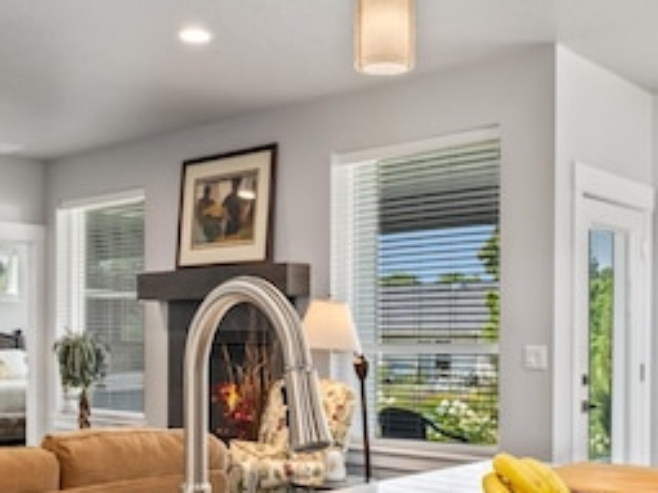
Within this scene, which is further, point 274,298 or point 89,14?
point 89,14

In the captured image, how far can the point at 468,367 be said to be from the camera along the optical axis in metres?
4.90

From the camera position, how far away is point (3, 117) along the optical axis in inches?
236

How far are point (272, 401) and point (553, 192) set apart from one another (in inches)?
78.4

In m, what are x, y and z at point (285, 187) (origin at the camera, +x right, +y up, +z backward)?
(-0.27, 0.35, -5.69)

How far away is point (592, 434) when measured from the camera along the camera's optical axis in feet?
15.7

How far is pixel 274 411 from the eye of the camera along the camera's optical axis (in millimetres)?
5267

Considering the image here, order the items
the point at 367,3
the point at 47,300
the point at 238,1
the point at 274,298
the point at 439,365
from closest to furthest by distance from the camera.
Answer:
the point at 274,298, the point at 367,3, the point at 238,1, the point at 439,365, the point at 47,300

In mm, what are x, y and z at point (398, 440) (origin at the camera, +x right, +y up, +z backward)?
(392, -1090, -5125)

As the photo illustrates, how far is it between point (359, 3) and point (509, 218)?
9.19 feet

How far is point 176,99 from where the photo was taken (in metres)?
5.58

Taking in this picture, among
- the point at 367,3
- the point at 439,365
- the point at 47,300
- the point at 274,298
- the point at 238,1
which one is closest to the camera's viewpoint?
the point at 274,298

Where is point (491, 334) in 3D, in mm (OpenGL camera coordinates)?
(846, -463, -4803)

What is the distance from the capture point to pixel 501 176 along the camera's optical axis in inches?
185

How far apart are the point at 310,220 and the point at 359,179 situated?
0.38m

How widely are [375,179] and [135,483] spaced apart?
3.02 metres

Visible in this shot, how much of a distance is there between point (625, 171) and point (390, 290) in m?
1.42

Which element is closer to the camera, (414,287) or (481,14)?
(481,14)

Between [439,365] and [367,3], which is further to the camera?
[439,365]

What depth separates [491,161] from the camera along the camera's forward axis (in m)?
4.88

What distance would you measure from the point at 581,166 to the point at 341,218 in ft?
4.68

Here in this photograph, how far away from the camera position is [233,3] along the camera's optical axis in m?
4.01

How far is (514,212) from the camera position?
4633mm
